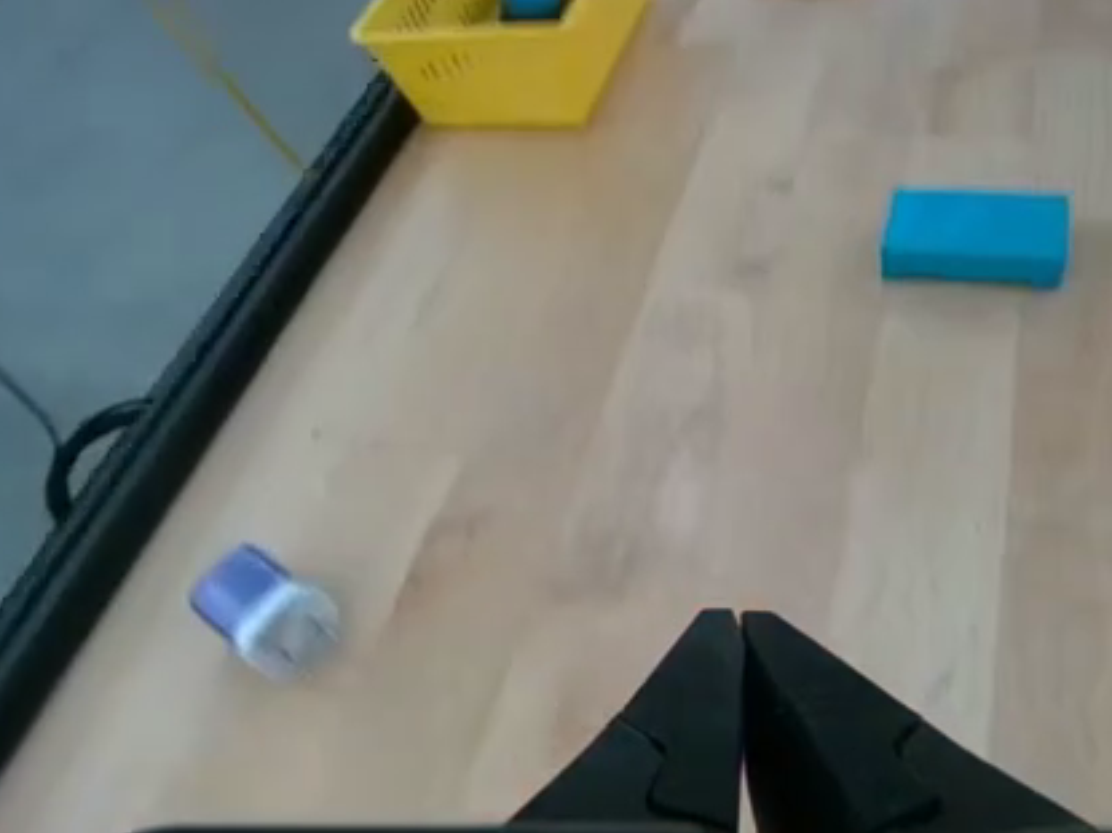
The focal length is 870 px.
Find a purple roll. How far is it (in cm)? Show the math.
Location: (266, 606)
Opposite edges: (219, 560), (319, 660)
Size in the image = √((319 − 219)² + (660 − 560)²) = 141 px
Physical size ≈ 4.5 cm
Distance from the camera = focal length × physical size / size in the image = 870 × 4.5 / 141 = 27.8 cm
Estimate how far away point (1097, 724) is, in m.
0.225
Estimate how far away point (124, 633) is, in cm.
30.6
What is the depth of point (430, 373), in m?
0.347
